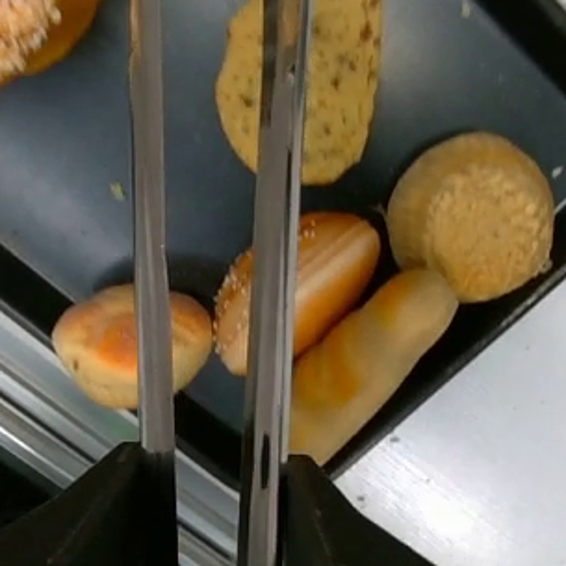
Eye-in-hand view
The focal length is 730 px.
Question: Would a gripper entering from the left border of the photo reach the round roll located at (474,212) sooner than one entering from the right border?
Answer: No

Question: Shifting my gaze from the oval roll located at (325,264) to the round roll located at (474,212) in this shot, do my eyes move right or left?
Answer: Right

